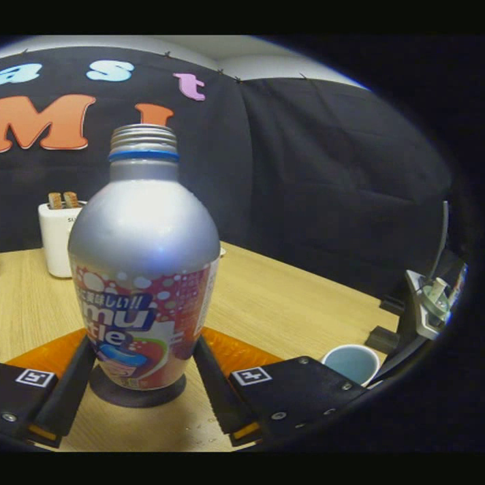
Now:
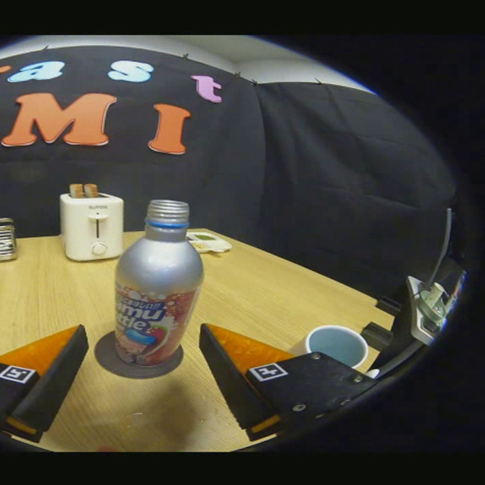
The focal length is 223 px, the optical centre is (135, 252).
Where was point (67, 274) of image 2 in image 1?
[51, 293]
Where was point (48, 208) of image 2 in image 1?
[27, 223]
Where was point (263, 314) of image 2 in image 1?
[267, 326]
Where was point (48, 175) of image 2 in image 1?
[25, 184]
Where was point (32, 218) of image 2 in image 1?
[10, 233]
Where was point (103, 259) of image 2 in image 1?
hidden
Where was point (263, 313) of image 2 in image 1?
[267, 326]
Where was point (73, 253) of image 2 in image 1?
[55, 269]
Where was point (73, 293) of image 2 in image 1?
[57, 317]
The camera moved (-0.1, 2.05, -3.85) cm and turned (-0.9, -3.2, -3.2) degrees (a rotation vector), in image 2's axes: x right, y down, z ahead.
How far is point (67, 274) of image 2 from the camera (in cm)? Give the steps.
In image 1: (51, 293)
Lens distortion: too large to triangulate
Depth ≈ 39.6 cm
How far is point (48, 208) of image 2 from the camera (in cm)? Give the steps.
In image 1: (27, 223)
Lens distortion: too large to triangulate
Depth ≈ 61.3 cm
